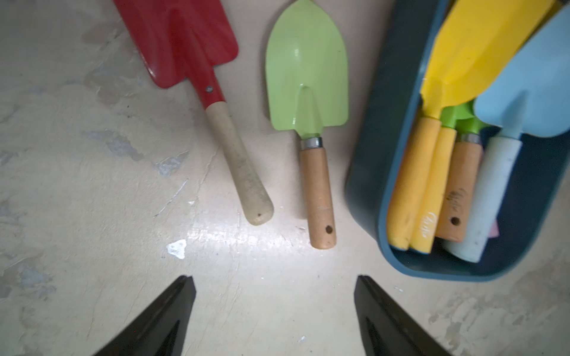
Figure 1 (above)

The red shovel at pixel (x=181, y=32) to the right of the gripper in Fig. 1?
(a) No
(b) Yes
a
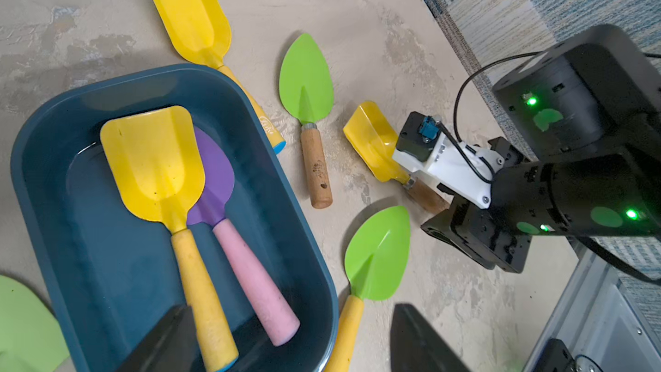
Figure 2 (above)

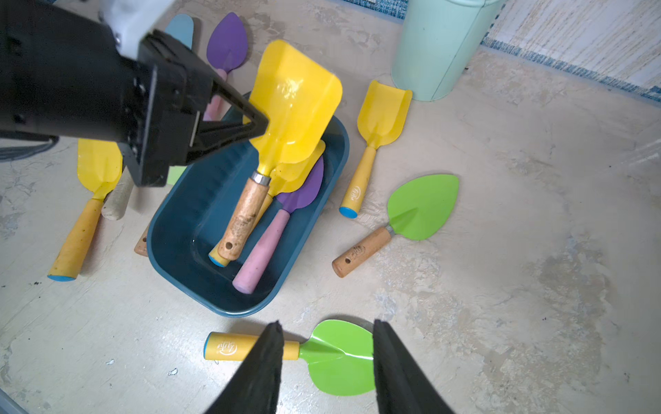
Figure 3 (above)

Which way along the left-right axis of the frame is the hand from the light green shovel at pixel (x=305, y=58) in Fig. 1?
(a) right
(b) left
b
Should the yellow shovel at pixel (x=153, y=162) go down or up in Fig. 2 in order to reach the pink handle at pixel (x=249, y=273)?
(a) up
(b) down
b
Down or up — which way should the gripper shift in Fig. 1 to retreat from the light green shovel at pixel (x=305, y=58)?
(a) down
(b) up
a
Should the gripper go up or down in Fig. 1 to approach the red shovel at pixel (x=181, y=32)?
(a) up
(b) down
a
